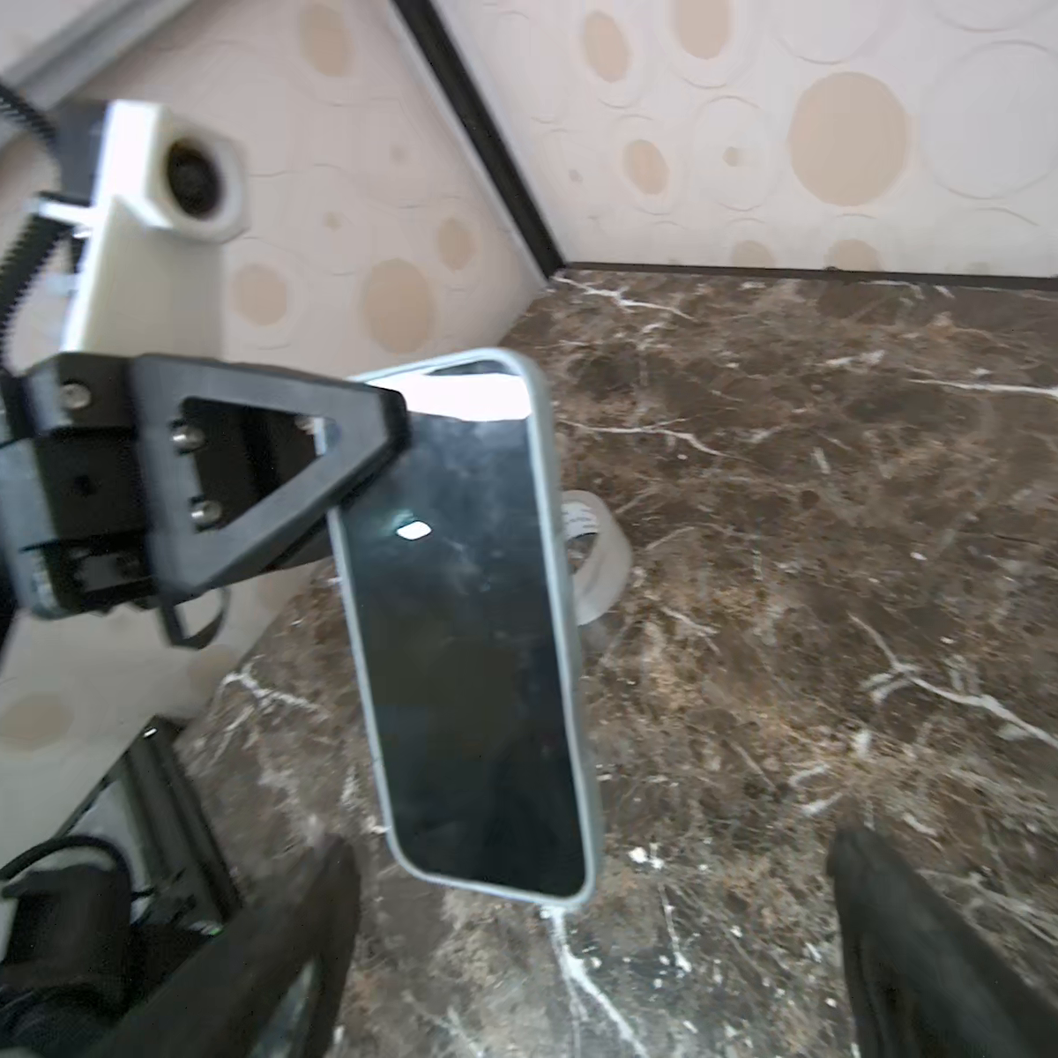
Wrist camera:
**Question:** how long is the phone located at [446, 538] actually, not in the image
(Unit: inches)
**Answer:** 5.8

